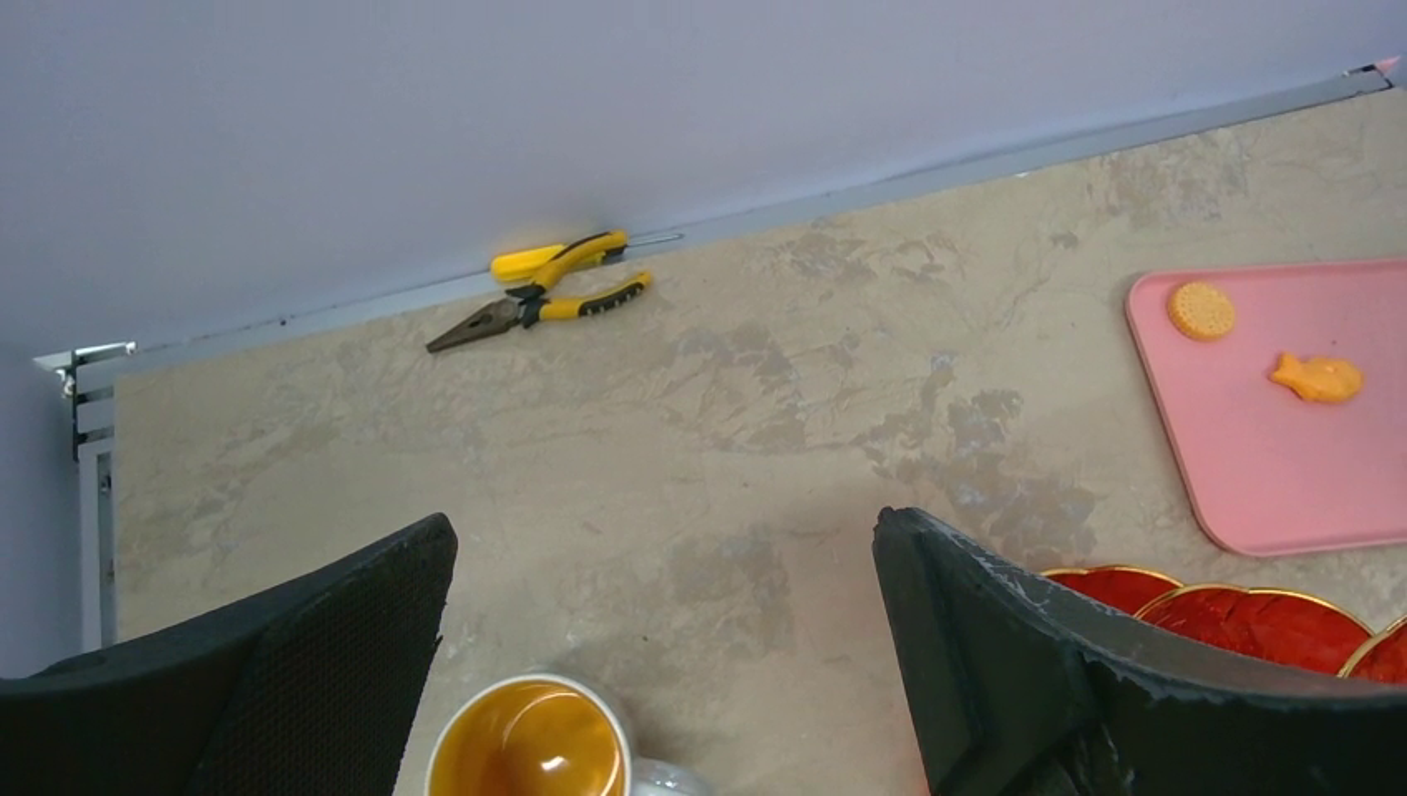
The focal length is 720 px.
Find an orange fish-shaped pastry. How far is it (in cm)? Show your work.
Pixel: (1326, 380)
Endpoints: (1270, 375), (1361, 382)
Size in the image = sqrt((1361 - 1270)^2 + (382 - 375)^2) = 91 px
True size ≈ 6.5 cm
Distance = focal length * true size / size in the image = 720 * 6.5 / 91 = 51.4 cm
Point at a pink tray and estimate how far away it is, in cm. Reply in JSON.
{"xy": [1291, 465], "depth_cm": 50.6}
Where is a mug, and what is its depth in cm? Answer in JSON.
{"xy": [535, 738], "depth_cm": 40.0}
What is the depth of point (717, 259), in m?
0.539
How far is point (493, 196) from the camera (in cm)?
48.0
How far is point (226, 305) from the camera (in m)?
0.494
